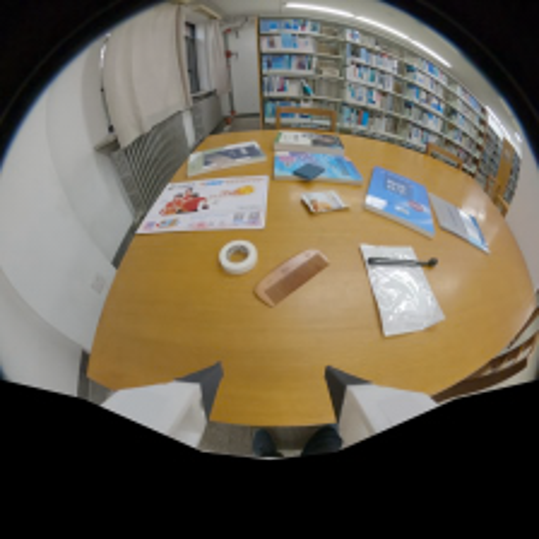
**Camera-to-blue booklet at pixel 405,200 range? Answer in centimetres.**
47.5 cm

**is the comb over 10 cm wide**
No

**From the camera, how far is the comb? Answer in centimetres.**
35.5 cm

